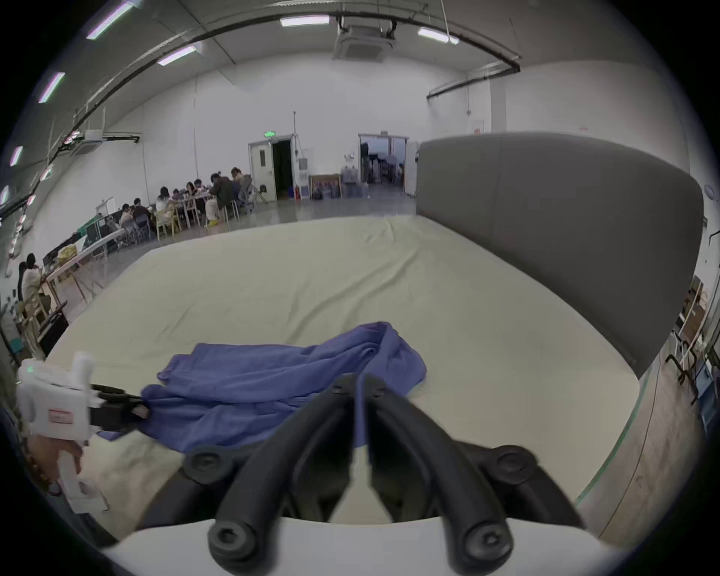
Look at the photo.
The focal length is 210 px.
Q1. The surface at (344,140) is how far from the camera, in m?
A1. 5.807

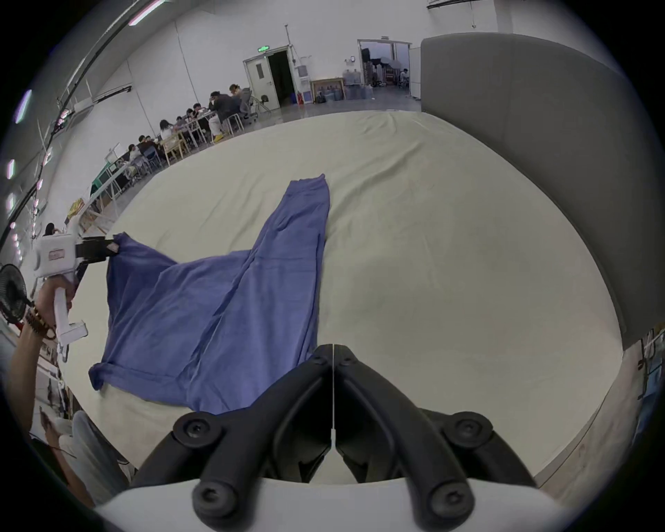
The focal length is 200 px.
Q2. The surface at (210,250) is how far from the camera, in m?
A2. 0.331

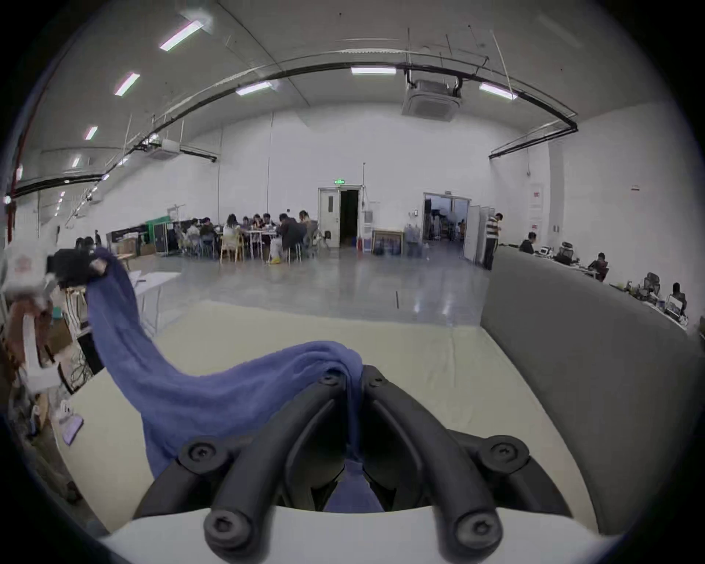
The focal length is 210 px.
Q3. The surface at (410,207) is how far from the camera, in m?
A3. 6.526

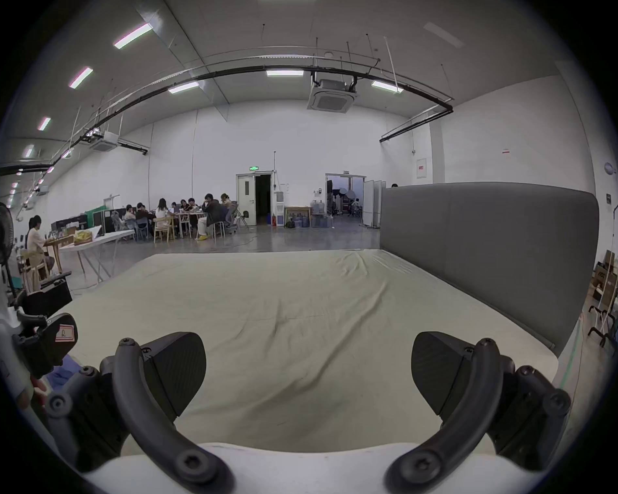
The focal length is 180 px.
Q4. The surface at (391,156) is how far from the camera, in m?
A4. 7.131

